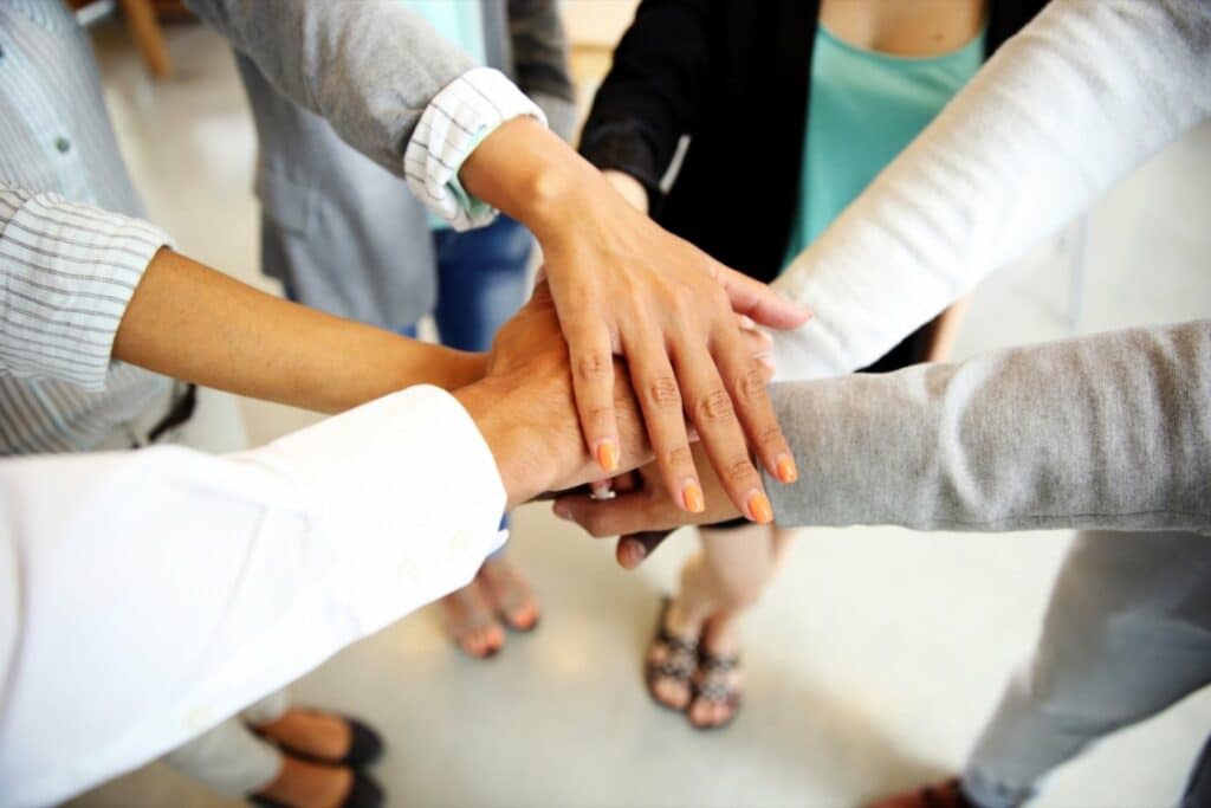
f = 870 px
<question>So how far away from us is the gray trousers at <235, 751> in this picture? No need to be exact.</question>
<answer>1117 mm</answer>
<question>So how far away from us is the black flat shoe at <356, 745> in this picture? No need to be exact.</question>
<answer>1321 mm</answer>
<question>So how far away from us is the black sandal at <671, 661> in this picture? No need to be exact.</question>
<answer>1412 mm</answer>
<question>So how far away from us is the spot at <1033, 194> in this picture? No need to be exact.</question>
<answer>864 mm</answer>
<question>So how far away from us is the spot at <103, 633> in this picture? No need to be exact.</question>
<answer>544 mm</answer>
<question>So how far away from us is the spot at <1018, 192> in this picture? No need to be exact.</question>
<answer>861 mm</answer>
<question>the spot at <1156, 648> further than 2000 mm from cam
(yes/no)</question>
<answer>No</answer>
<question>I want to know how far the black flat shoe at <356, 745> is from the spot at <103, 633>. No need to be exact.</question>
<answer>864 mm</answer>
